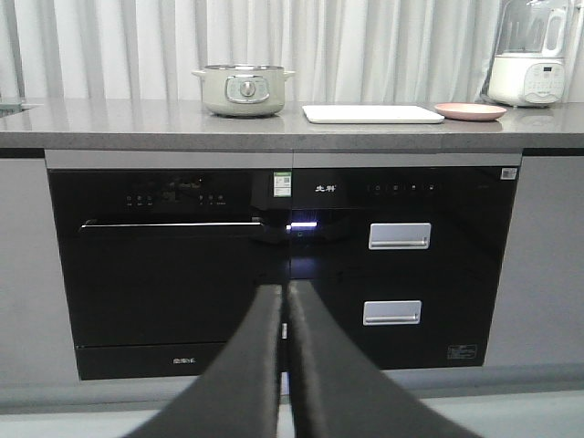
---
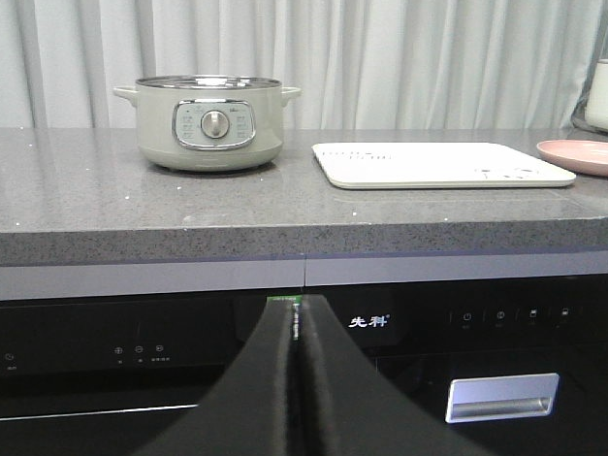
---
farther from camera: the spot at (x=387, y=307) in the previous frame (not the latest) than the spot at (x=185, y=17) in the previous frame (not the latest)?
No.
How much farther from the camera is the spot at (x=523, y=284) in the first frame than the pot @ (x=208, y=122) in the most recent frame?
0.61m.
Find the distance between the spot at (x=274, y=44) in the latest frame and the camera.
1.08m.
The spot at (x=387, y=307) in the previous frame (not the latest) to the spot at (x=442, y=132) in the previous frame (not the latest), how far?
0.51m.
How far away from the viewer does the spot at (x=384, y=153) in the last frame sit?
0.89m.
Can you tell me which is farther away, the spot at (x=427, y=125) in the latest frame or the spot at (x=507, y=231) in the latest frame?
The spot at (x=427, y=125) in the latest frame.
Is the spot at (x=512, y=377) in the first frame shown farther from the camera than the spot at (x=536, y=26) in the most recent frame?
Yes.
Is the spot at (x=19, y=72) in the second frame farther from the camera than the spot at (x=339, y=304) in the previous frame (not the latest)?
No.
